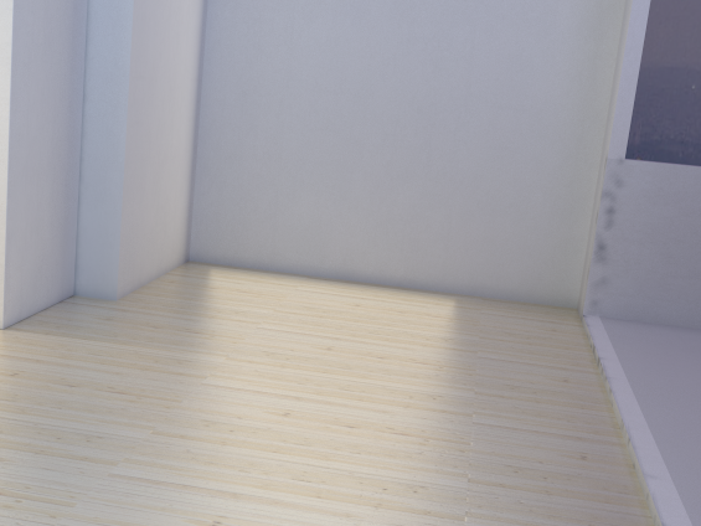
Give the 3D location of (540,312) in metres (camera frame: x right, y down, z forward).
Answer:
(0.92, 0.24, 5.44)

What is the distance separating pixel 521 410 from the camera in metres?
3.71

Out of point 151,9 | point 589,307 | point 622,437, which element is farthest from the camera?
point 589,307

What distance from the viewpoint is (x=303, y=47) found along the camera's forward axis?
221 inches

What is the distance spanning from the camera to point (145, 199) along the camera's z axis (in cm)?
496

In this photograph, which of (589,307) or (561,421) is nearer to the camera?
(561,421)

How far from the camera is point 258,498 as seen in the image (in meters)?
2.68

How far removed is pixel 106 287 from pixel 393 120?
5.77ft

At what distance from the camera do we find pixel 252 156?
5728mm

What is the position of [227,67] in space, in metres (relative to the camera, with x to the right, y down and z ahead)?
(-0.63, -1.00, 5.68)

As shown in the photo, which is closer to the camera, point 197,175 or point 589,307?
point 589,307

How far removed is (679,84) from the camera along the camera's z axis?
9159mm

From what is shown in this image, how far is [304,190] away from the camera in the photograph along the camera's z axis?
572cm

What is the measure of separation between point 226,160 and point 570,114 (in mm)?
1737

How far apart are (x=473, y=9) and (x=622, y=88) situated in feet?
2.78

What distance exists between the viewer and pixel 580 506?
2873 mm

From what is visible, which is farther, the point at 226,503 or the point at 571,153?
the point at 571,153

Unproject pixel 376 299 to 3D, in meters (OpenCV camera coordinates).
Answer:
(0.12, 0.18, 5.33)

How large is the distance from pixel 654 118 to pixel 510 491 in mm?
6999

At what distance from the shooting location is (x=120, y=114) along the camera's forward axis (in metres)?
4.58

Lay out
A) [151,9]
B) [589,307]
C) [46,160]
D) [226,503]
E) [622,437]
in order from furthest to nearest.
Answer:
[589,307] → [151,9] → [46,160] → [622,437] → [226,503]

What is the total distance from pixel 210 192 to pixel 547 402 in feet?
8.39

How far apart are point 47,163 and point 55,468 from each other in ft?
6.09
